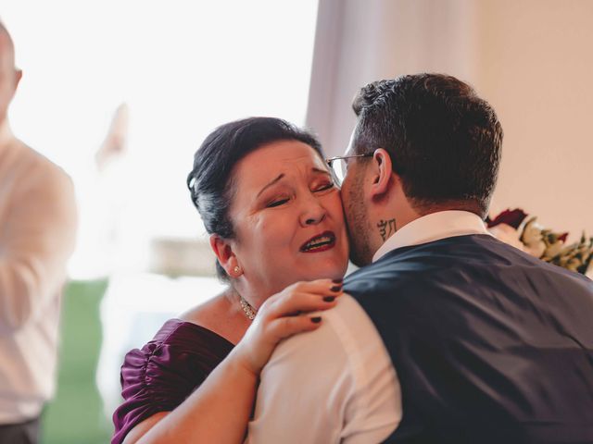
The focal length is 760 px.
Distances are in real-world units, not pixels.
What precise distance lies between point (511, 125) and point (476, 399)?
1.65 meters

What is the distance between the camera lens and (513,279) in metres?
1.13

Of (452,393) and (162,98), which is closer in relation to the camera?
(452,393)

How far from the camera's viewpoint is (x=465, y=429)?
998mm

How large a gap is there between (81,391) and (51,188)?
37 cm

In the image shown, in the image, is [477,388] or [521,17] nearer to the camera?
[477,388]

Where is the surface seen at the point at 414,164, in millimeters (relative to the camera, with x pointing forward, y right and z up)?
(1269, 197, 96)

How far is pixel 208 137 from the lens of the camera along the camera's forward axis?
5.29ft

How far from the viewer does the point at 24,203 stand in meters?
1.26

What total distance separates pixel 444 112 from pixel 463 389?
0.48m

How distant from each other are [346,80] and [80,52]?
2.96 ft

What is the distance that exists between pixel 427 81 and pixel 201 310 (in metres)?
0.71

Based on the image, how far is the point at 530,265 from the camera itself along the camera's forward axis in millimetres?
1174

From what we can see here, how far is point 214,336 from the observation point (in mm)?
1588

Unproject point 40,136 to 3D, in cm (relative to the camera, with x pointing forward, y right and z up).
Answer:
(134, -45, 15)

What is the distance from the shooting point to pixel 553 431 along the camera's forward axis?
3.43 feet

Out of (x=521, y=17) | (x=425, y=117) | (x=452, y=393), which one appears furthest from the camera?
(x=521, y=17)

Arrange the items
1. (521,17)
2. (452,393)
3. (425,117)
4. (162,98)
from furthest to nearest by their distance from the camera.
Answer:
(521,17)
(162,98)
(425,117)
(452,393)

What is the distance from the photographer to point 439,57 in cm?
225

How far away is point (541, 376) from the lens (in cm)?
106

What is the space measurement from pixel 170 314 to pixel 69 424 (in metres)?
0.35

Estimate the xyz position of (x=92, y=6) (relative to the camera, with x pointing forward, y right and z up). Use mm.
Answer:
(1460, -392, 413)

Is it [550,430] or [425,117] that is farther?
[425,117]
